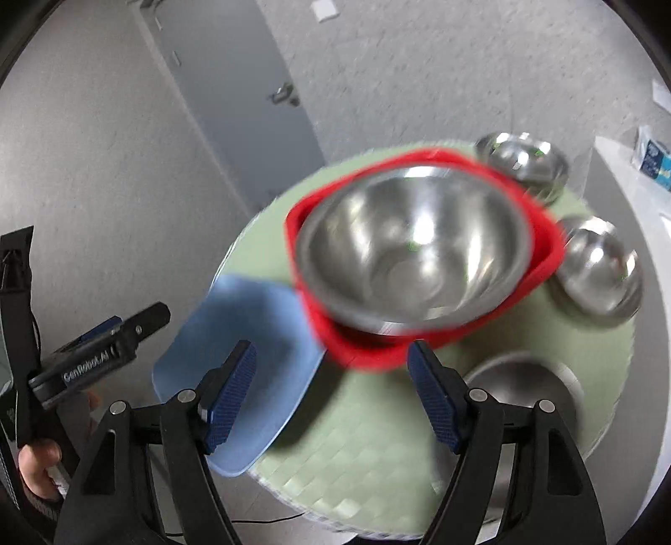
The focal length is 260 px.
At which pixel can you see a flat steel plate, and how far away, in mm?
[524, 390], 134 mm

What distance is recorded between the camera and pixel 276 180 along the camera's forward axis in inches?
60.11

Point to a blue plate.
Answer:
[278, 356]

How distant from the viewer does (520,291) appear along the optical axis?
151 millimetres

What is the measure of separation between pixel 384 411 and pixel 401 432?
2.4 cm

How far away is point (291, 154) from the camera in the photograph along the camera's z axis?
4.199 ft

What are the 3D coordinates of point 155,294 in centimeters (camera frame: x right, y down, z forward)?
(-119.7, 12.7, 146.0)

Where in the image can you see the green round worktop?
(369, 453)

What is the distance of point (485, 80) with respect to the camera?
21.05 inches

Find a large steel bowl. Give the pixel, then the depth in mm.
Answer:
[413, 247], 258 mm

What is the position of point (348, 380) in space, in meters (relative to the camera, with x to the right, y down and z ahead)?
(0.015, 0.095, 0.222)

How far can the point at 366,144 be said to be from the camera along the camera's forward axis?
1010 millimetres

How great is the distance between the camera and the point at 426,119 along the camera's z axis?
78.0 cm

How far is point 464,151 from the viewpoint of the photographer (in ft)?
1.28

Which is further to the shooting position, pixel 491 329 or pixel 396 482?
pixel 491 329

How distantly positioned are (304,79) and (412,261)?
1030 millimetres

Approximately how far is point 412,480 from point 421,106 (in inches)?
39.74

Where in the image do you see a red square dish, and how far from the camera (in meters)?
[541, 268], 0.144 meters

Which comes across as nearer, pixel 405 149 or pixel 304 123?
pixel 405 149

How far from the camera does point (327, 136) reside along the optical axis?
1.07m

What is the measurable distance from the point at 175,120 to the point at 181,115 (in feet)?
0.19

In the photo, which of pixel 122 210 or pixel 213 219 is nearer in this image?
pixel 122 210
